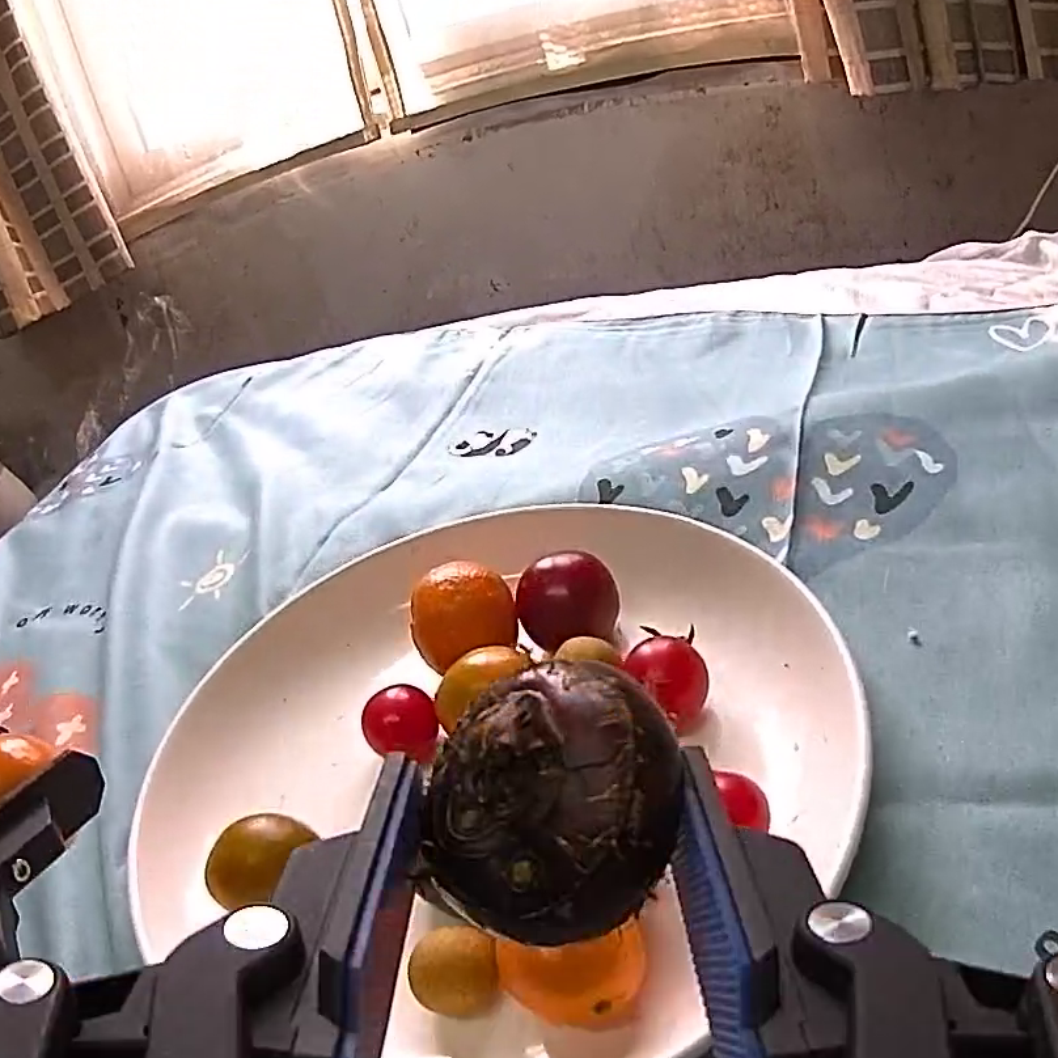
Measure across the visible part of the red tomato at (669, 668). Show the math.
Physical size ≈ 3.0 cm
Edge pixels: (644, 640), (704, 707)
Size in pixels = sqrt((704 - 644)^2 + (707 - 640)^2) = 90 px
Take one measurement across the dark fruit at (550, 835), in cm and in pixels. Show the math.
Physical size ≈ 4.3 cm
Edge pixels: (543, 946), (562, 661)
Size in pixels = sqrt((562 - 543)^2 + (946 - 661)^2) = 286 px
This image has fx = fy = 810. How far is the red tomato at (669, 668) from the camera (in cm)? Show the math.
Distance = focal length * physical size / size in pixels = 810 * 3.0 / 90 = 27.0 cm
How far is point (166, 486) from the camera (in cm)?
52.9
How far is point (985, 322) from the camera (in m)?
0.421
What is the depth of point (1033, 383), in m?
0.346
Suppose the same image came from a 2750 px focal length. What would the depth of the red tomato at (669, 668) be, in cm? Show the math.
Distance = focal length * physical size / size in pixels = 2750 * 3.0 / 90 = 91.7 cm
